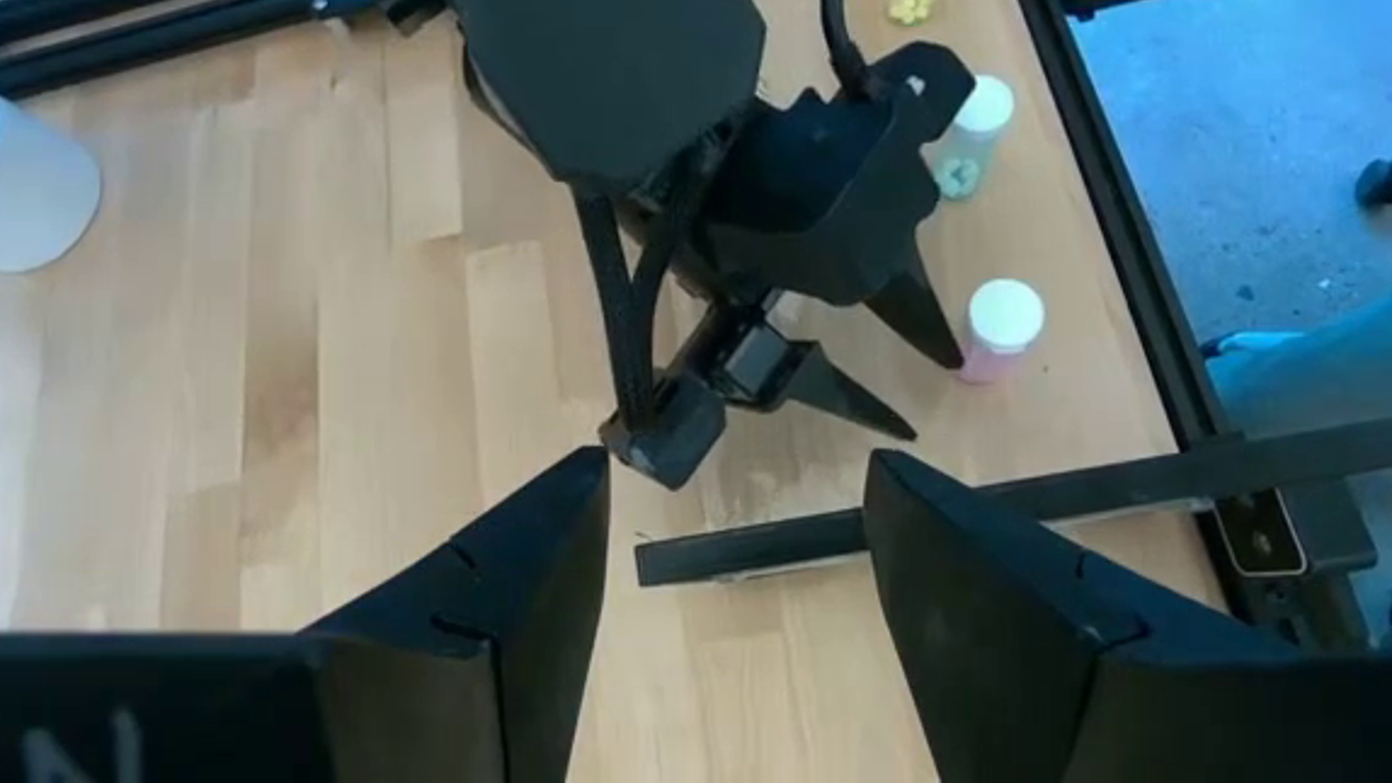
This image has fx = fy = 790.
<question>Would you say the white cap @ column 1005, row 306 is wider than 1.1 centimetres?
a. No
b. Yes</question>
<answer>b.</answer>
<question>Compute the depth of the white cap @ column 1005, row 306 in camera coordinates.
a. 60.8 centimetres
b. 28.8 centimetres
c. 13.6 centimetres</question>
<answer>b.</answer>
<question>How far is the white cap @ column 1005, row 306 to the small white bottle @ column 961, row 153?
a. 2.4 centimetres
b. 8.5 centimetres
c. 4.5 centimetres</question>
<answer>b.</answer>
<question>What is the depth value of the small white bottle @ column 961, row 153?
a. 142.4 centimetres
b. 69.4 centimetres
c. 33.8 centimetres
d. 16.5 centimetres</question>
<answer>c.</answer>
